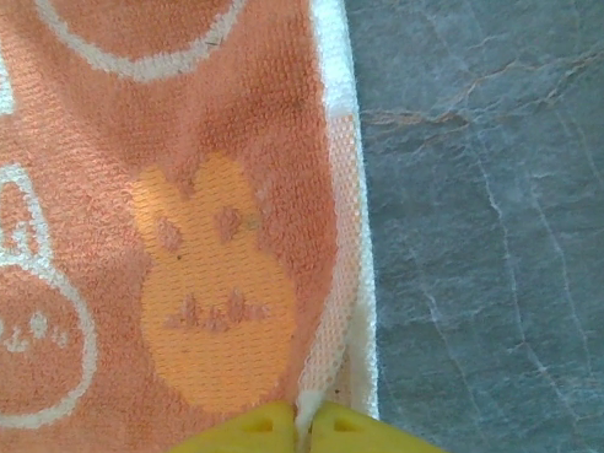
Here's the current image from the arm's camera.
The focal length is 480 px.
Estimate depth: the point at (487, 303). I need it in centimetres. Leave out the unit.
9.9

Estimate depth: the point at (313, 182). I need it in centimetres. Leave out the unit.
9.9

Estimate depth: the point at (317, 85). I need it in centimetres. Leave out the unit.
9.6

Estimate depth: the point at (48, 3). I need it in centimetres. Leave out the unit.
11.0

